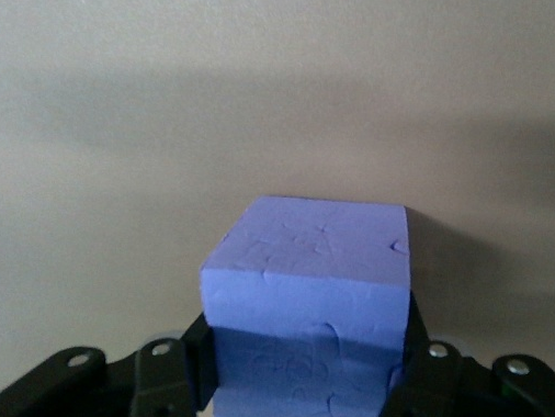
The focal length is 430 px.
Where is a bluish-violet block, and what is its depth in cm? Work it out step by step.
Location: (306, 282)
Edge pixels: (203, 308), (408, 308)
Size in the image = 408 − 203 = 205 px
Actual size ≈ 5.8 cm
Distance from the camera = focal length × actual size ÷ size in the image = 430 × 5.8 ÷ 205 = 12.2 cm
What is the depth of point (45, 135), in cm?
18.2
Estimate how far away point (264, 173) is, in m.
0.170
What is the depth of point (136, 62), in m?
0.166
